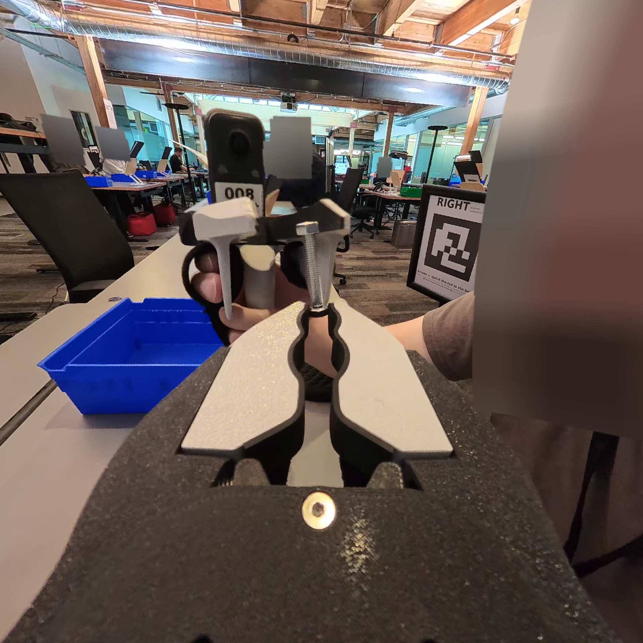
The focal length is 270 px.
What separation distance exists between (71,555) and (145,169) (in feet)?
20.55

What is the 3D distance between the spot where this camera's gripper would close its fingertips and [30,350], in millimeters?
696

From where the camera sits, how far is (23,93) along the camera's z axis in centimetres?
470.6

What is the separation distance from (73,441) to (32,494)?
0.07 m

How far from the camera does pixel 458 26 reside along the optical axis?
4.28m

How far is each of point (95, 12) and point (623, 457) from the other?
6.91m

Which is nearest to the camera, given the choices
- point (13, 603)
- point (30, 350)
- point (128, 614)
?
point (128, 614)

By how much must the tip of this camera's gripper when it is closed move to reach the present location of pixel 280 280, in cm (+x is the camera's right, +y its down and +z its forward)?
(-3.4, -2.7, 8.7)

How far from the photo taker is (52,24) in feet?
12.65

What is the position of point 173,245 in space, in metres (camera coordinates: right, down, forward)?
(-0.739, -0.377, 1.348)

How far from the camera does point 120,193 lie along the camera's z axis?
391.6 cm

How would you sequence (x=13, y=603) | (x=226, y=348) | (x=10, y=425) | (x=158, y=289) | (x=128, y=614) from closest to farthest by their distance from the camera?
(x=128, y=614) → (x=226, y=348) → (x=13, y=603) → (x=10, y=425) → (x=158, y=289)

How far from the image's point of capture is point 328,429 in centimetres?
40.5

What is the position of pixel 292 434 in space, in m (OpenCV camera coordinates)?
(-0.008, 0.030, 0.071)

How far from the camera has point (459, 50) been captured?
449.7 centimetres

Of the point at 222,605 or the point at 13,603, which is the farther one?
the point at 13,603

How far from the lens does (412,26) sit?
4.58 meters

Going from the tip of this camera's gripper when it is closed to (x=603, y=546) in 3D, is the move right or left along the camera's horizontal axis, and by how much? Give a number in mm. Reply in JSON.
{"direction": "right", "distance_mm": 254}

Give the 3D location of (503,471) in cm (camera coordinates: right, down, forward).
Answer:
(4.1, 3.3, 6.0)

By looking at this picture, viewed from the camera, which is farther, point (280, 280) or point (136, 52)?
point (136, 52)

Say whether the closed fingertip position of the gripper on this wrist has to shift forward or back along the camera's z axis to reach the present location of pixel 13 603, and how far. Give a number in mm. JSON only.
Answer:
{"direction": "forward", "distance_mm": 86}

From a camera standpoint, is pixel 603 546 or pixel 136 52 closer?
pixel 603 546

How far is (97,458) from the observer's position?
34.6cm

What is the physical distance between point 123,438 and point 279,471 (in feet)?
0.74

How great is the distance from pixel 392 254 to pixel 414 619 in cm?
421.4

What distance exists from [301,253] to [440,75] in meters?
6.68

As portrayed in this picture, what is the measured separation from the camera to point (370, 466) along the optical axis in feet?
0.23
